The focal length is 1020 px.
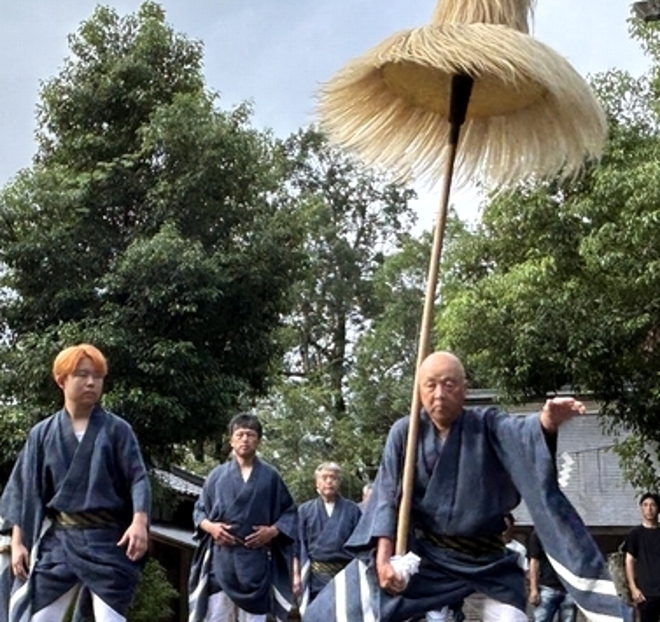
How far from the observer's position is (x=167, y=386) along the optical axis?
1306cm

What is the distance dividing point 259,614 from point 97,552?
2496 millimetres

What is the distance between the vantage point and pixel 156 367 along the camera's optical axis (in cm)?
1284

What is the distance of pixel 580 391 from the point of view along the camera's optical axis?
13.4 m

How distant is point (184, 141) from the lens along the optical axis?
45.5 feet

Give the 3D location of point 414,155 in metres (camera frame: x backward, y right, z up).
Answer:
(-4.62, 0.38, 0.70)

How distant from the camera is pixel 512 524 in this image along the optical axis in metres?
4.19

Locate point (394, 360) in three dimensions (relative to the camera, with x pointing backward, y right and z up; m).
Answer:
(-24.39, 1.54, -1.17)

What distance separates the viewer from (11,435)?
13.2 meters

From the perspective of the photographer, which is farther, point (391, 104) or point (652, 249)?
point (652, 249)

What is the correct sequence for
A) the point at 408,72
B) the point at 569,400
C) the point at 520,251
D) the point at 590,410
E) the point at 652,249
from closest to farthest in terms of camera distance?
the point at 569,400, the point at 408,72, the point at 652,249, the point at 520,251, the point at 590,410

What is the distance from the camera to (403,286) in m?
25.9

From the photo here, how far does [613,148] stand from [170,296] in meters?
5.82

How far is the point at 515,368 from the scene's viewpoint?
513 inches

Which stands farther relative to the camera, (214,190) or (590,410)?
(590,410)

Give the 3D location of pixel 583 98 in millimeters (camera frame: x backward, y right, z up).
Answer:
(-4075, 1005, 839)

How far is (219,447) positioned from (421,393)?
43.2ft

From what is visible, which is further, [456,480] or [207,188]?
[207,188]

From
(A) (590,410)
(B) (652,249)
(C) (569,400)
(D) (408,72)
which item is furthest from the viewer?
(A) (590,410)

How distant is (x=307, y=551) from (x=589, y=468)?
10.1 metres

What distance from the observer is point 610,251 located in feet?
39.1

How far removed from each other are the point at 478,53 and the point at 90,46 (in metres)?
11.9

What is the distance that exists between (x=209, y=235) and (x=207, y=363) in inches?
71.0
